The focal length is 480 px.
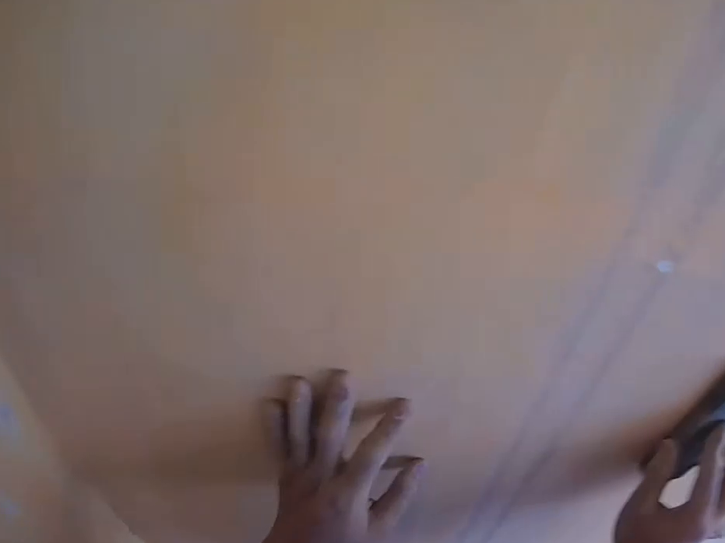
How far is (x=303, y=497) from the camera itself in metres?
0.302

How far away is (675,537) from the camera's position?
0.249 metres

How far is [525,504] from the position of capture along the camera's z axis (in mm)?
372

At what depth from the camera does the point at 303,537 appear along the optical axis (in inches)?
11.74

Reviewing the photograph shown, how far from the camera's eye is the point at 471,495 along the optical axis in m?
0.365

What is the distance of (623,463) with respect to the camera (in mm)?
313

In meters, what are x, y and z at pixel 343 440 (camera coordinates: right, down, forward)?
(-0.016, 0.105, 0.292)

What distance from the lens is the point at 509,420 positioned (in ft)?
0.948

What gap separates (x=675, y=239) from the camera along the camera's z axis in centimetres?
18.8

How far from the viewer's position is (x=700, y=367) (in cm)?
23.8

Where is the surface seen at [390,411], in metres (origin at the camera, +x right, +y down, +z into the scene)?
(0.015, 0.084, 0.283)

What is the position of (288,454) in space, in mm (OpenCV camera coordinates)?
(-56, 119, 309)
